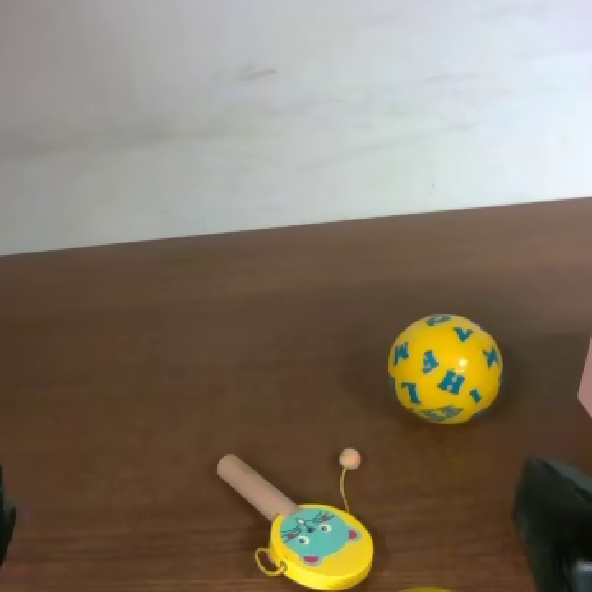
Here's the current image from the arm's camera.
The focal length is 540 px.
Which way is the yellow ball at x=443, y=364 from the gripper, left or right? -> The yellow ball at x=443, y=364? right.
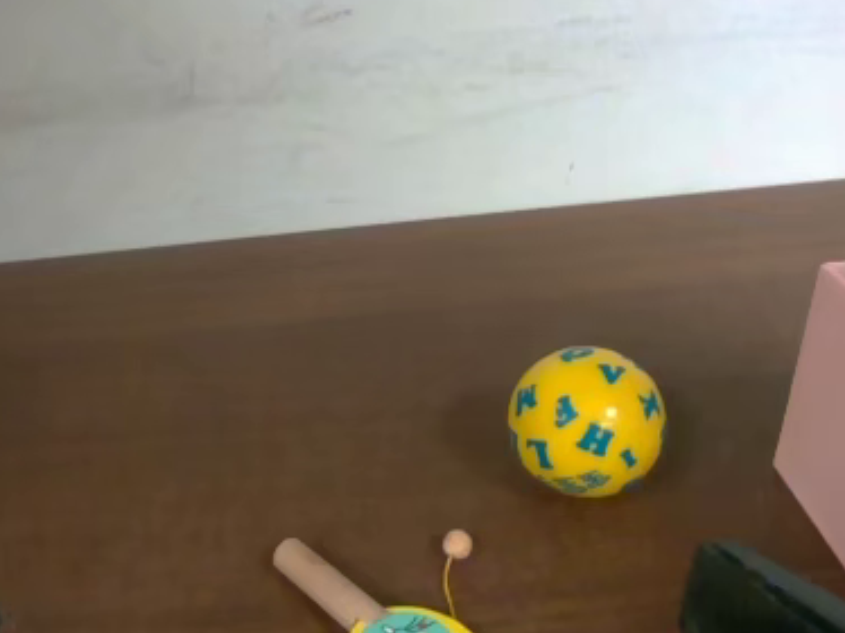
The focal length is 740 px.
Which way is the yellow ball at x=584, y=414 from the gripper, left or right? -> The yellow ball at x=584, y=414? right.
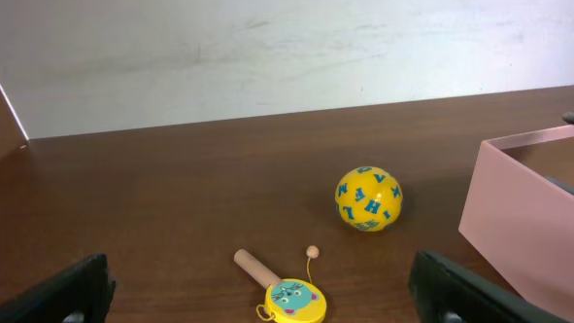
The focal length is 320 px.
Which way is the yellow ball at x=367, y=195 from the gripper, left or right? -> The yellow ball at x=367, y=195? right.
